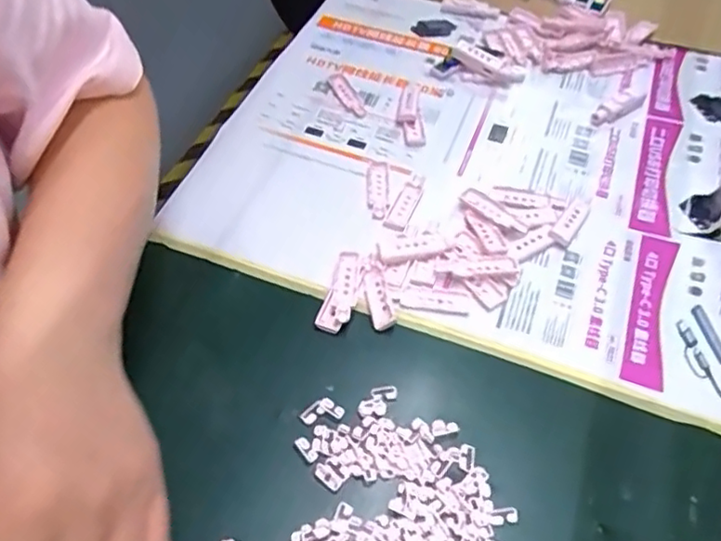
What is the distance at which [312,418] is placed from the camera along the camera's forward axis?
361mm

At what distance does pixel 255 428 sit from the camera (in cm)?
35.6

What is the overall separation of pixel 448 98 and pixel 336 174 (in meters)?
0.14

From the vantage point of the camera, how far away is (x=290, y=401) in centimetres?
36.7

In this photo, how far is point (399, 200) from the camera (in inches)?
18.39

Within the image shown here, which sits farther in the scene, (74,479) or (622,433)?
(622,433)

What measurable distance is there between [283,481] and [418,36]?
43.0 cm

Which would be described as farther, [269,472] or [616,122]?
[616,122]

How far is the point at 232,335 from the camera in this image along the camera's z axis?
0.39m

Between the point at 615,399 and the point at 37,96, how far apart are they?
34.7 centimetres

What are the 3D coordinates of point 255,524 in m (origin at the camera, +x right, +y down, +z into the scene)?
(-0.054, 0.130, 0.325)

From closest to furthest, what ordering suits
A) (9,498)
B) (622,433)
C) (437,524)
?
(9,498) → (437,524) → (622,433)

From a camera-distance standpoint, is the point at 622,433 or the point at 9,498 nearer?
the point at 9,498

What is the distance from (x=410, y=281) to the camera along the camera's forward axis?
417 millimetres

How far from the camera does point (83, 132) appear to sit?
33.8 cm

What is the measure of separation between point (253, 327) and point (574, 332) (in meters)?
0.20

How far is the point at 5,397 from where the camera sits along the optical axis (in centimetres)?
23.5

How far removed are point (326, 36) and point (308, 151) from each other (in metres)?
0.16

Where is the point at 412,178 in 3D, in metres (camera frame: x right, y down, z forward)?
(0.038, -0.068, 0.475)

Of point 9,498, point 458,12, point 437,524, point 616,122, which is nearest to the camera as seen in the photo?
point 9,498

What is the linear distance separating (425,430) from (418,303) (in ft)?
0.28

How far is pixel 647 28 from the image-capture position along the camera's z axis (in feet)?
1.97

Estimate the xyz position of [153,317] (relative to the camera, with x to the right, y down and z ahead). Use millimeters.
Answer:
(-125, 28, 386)
